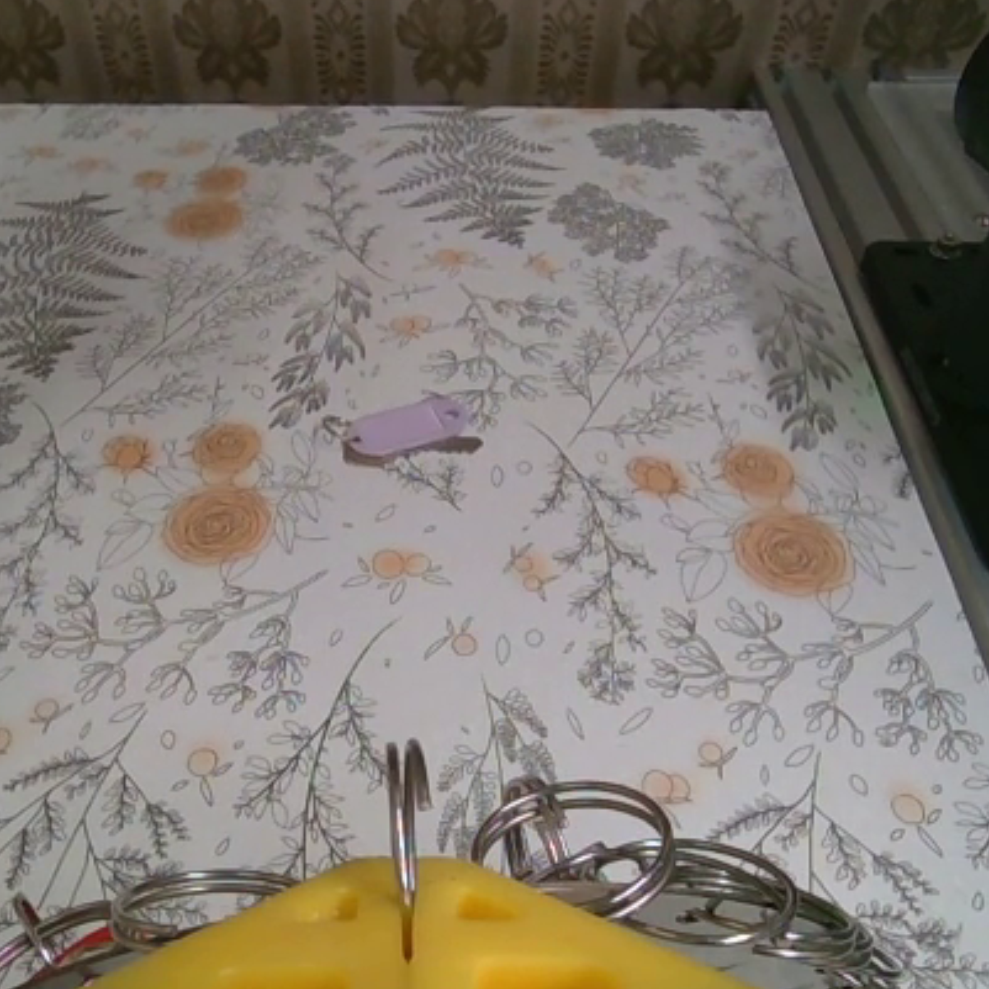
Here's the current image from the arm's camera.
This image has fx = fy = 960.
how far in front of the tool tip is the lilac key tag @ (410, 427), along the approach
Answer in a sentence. The approach depth from the fingertips to the lilac key tag @ (410, 427) is about 11.5 inches.
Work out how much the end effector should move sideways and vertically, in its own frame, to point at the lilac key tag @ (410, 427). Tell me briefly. Move 0.2 inches to the right and 1.9 inches down.
